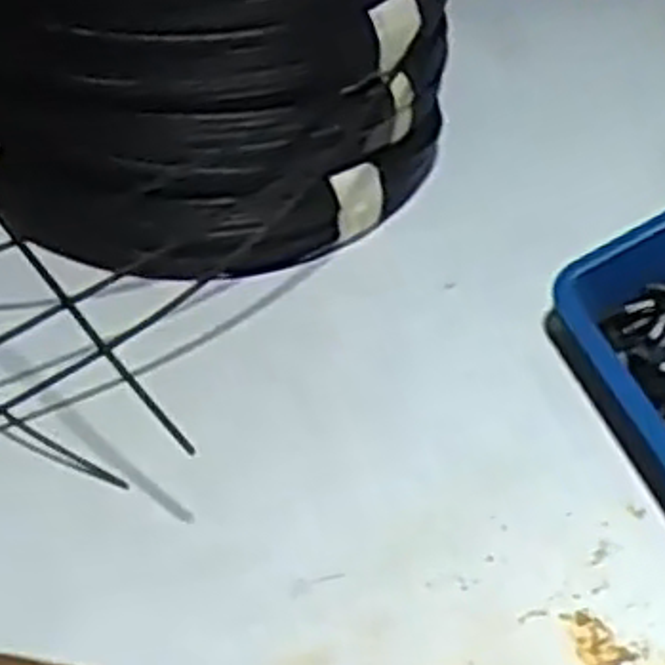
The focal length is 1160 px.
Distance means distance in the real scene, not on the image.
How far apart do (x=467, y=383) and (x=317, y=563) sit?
12.8cm

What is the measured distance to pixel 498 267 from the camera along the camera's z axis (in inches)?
24.57

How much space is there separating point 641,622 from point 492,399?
0.455 ft

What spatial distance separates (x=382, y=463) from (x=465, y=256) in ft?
0.52

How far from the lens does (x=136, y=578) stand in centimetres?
45.9

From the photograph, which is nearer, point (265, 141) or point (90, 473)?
point (90, 473)

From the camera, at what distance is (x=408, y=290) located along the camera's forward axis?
1.995 feet

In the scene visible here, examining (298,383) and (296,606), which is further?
(298,383)

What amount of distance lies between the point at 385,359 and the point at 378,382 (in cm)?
1.9

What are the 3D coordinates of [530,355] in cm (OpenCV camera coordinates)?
(9.7, 1.1, 56.4)

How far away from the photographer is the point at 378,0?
0.56 metres

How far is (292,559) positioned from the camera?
1.529 feet

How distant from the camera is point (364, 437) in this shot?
1.718 ft

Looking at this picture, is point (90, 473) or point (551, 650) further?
point (90, 473)

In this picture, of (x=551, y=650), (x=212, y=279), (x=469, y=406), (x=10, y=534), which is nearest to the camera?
(x=551, y=650)

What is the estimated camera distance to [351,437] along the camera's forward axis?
522mm

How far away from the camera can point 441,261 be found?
0.62 metres

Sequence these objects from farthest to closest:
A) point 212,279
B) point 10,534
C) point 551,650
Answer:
point 212,279 → point 10,534 → point 551,650

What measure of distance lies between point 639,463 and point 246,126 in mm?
245

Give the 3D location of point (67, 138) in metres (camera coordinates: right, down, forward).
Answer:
(-0.126, -0.093, 0.574)

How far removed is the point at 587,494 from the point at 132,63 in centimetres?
27.9

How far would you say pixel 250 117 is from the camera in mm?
565

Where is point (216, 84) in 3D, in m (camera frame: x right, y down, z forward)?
(-0.054, -0.115, 0.550)
